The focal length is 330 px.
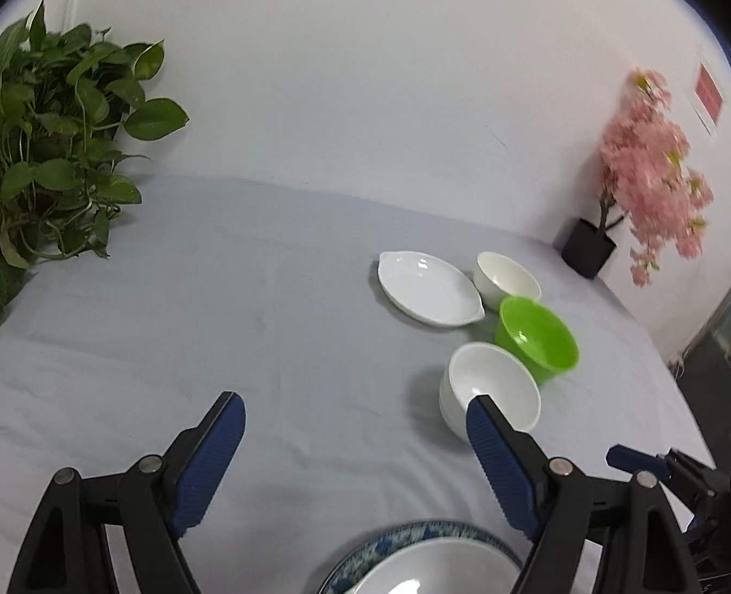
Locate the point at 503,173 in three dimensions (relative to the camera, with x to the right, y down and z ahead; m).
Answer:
(0.291, -0.259, 0.621)

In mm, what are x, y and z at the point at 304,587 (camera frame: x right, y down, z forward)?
(-38, 190, 153)

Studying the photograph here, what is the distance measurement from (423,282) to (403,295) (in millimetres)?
50

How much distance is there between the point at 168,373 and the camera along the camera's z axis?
0.804 feet

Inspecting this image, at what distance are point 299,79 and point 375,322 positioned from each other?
42.1cm

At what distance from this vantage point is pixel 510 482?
7.3 cm

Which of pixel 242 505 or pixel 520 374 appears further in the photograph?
pixel 520 374

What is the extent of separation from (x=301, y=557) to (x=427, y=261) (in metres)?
0.413

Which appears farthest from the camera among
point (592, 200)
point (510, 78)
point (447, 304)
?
point (592, 200)

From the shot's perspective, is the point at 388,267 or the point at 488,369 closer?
the point at 488,369

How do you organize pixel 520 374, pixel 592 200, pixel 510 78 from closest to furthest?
1. pixel 520 374
2. pixel 510 78
3. pixel 592 200

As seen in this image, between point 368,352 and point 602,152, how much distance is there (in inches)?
27.65

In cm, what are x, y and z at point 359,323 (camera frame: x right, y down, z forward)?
(-0.6, 2.9, 36.2)

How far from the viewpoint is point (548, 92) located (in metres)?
0.499

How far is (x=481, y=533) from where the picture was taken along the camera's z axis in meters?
0.196

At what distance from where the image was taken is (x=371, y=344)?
1.123ft

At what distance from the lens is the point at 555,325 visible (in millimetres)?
386

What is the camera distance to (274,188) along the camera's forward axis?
56.4 centimetres

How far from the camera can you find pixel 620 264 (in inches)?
30.52

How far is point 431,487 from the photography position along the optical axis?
23.6cm

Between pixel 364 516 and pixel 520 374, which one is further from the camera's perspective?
pixel 520 374

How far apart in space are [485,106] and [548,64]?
7.09 inches

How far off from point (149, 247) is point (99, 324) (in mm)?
139
